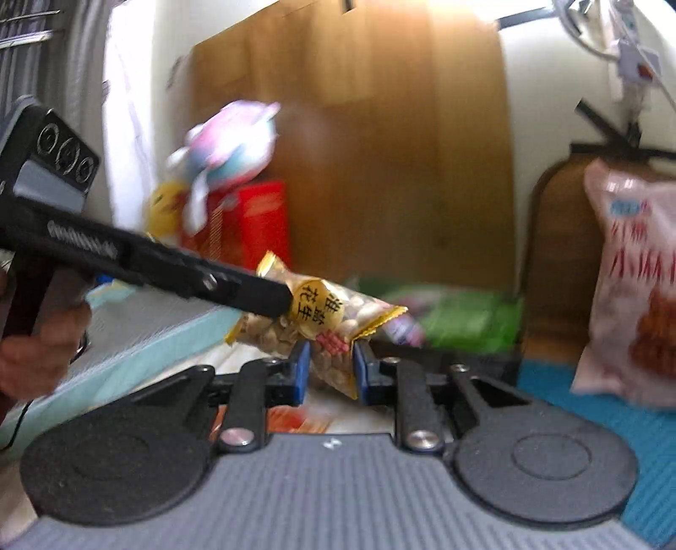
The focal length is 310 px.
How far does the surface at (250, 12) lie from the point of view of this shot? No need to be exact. It's 41 centimeters away.
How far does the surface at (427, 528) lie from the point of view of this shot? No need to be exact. It's 3 centimeters away.
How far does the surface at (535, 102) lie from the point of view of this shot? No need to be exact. It's 24 centimeters away.
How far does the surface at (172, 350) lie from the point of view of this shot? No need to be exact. It's 35 centimeters away.
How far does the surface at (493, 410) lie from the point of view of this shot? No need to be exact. It's 6 centimeters away.
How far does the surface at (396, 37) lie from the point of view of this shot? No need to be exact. It's 30 centimeters away.
